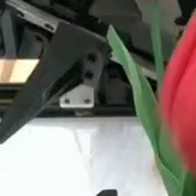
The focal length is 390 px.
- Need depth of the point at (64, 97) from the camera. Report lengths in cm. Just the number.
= 59.7
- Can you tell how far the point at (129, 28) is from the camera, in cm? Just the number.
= 22.8
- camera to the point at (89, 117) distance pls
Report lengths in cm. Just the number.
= 59.1
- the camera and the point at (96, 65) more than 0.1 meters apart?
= yep
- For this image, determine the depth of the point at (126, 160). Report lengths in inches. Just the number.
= 20.0
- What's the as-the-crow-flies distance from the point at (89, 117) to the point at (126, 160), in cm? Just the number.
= 11.0
